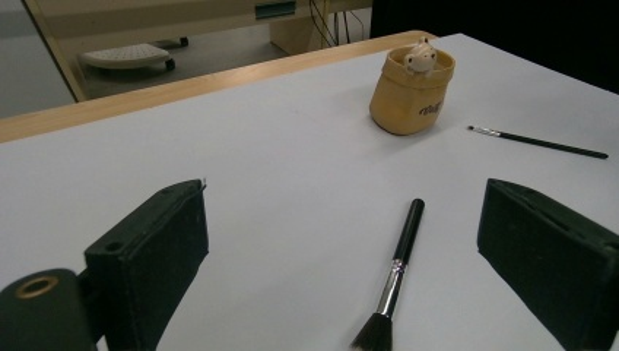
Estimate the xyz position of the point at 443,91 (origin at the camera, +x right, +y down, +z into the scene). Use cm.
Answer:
(14.8, -9.1, 34.5)

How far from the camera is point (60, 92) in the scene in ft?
3.876

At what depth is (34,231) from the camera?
0.246 meters

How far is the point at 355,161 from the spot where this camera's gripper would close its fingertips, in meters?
0.221

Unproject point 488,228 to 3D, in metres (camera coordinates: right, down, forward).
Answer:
(0.052, 0.016, 0.091)

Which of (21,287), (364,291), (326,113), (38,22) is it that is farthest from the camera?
(38,22)

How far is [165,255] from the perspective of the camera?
0.072 m

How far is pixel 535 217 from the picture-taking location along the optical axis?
73 millimetres

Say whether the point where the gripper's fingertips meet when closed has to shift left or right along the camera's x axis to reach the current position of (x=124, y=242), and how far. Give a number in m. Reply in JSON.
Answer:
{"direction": "left", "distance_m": 0.047}

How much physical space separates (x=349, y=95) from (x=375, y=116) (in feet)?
0.251

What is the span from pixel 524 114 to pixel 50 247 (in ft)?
1.751

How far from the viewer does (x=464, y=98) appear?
0.443 m

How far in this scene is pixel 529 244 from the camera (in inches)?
2.99

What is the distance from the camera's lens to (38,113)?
1.318 feet

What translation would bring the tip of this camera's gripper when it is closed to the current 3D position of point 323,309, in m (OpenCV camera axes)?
(-0.001, 0.084, 0.100)

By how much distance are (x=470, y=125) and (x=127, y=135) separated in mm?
403

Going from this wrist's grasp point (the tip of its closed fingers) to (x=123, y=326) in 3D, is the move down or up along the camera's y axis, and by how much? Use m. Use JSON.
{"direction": "down", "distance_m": 0.023}

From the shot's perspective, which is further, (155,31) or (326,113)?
(155,31)

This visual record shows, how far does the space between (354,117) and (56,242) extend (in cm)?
31.6

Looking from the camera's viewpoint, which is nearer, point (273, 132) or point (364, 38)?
point (273, 132)

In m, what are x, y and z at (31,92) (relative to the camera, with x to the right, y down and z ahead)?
(-0.995, -0.294, 1.127)

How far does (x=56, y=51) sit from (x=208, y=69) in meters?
0.755

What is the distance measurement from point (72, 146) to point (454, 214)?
0.384 metres

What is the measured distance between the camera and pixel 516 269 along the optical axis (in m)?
0.081

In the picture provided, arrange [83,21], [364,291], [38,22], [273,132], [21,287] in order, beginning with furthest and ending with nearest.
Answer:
[83,21] → [38,22] → [273,132] → [364,291] → [21,287]

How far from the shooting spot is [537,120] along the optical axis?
16.03 inches

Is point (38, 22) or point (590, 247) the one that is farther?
point (38, 22)
